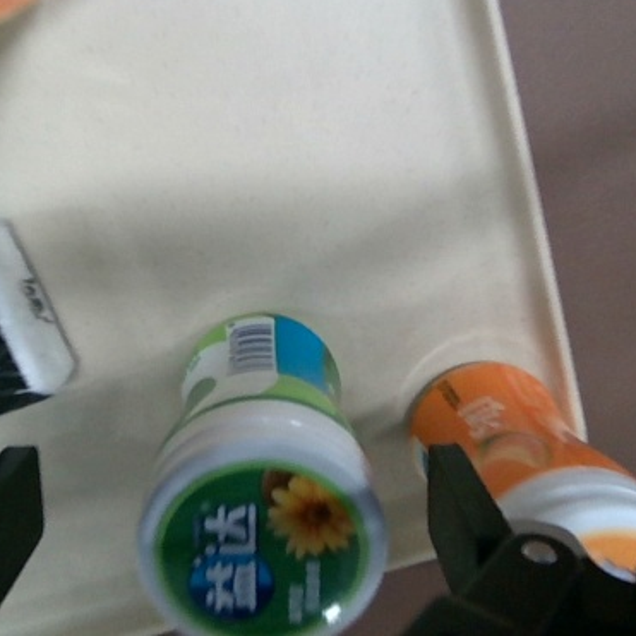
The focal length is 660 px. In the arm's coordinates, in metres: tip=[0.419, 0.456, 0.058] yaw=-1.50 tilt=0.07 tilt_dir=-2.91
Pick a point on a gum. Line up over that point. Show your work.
Gum: at (261, 501)
Where the gripper would land: (240, 452)
Offset right in the image ≈ 0.006 m
Offset up in the image ≈ -0.002 m
Image right, in the arm's axes = (cos(yaw), sin(yaw)) = (cos(-1.50), sin(-1.50)) = (0.071, -0.997)
Image up, in the arm's axes = (-sin(yaw), cos(yaw)) = (0.997, 0.071)
Move = offset right × image right + offset up × image up = 0.006 × (0.071, -0.997) + (-0.002) × (0.997, 0.071) = (-0.002, -0.006) m
Goal = tip + move = (0.419, 0.456) + (-0.002, -0.006) = (0.417, 0.450) m
Distance to move = √((-0.002)² + (-0.006)²) = 0.006 m
Lined up before moving (within 0.02 m)? 0.006 < 0.02, so yes
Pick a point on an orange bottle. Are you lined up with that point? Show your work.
Orange bottle: at (532, 456)
Where the gripper would land: (240, 452)
Offset right in the image ≈ 0.075 m
Offset up in the image ≈ -0.012 m
Image right, in the arm's axes = (cos(yaw), sin(yaw)) = (cos(-1.50), sin(-1.50)) = (0.071, -0.997)
Image up, in the arm's axes = (-sin(yaw), cos(yaw)) = (0.997, 0.071)
Move = offset right × image right + offset up × image up = 0.075 × (0.071, -0.997) + (-0.012) × (0.997, 0.071) = (-0.007, -0.076) m
Goal = tip + move = (0.419, 0.456) + (-0.007, -0.076) = (0.412, 0.380) m
Distance to move = √((-0.007)² + (-0.076)²) = 0.076 m
Lined up (within 0.02 m)? 0.076 ≥ 0.02, so no
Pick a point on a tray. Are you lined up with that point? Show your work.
Tray: at (309, 105)
Where the gripper would land: (240, 452)
Offset right in the image ≈ 0.021 m
Offset up in the image ≈ 0.078 m
Image right, in the arm's axes = (cos(yaw), sin(yaw)) = (cos(-1.50), sin(-1.50)) = (0.071, -0.997)
Image up, in the arm's axes = (-sin(yaw), cos(yaw)) = (0.997, 0.071)
Move = offset right × image right + offset up × image up = 0.021 × (0.071, -0.997) + 0.078 × (0.997, 0.071) = (0.079, -0.015) m
Goal = tip + move = (0.419, 0.456) + (0.079, -0.015) = (0.498, 0.441) m
Distance to move = √(0.079² + (-0.015)²) = 0.080 m
Lined up (within 0.02 m)? 0.080 ≥ 0.02, so no
